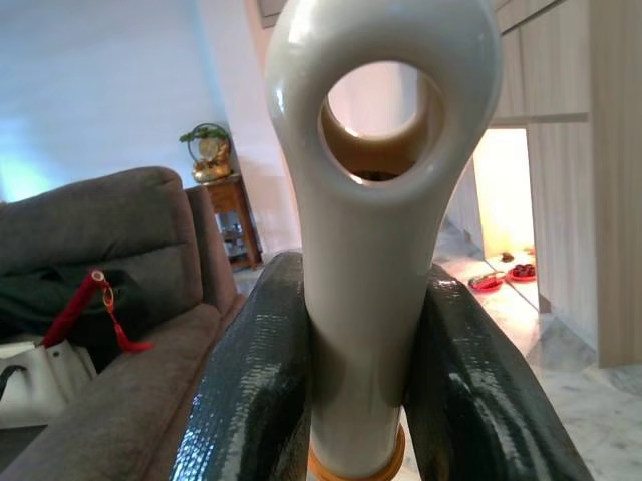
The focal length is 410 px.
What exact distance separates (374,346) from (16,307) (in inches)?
42.78

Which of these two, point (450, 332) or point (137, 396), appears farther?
point (137, 396)

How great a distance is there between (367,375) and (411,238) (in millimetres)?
27

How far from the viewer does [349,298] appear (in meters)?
0.06

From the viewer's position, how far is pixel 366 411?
7.8cm

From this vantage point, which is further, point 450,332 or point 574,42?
point 574,42

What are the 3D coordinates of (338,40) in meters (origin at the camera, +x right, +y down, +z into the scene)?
(0.002, -0.033, 0.067)

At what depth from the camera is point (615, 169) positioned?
1.04m

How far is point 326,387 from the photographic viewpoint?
3.02 inches

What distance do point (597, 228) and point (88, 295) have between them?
1.25 meters

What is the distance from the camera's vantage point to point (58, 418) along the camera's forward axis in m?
0.74

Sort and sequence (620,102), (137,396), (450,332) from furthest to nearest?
(620,102) > (137,396) > (450,332)

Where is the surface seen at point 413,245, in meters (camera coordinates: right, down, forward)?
(0.013, 0.001, 0.061)

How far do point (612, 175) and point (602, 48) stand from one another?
31.2 cm

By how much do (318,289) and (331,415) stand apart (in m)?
0.03

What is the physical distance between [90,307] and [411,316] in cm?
94.6

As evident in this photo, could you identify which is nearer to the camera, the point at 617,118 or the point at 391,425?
the point at 391,425

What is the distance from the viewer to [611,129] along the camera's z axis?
101.8 centimetres

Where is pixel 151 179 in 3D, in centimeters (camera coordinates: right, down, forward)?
(-42.1, -14.3, 98.6)

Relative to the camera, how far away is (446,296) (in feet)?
0.24

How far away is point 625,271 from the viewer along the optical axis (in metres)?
1.13

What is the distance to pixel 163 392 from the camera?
0.78m

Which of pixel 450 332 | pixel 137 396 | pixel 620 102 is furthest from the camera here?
pixel 620 102
